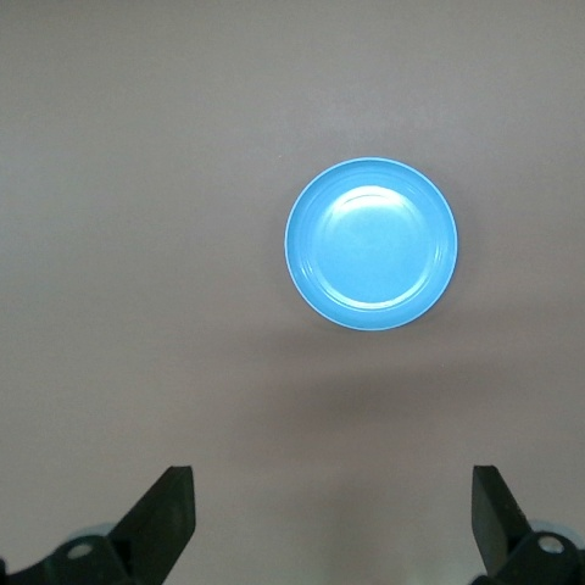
What is the blue plate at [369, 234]'s position relative to the fingertips, in the tool frame (inches)? Return JSON. Positive means right and down and forward. Answer: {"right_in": 0.6, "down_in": -4.0, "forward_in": 15.9}
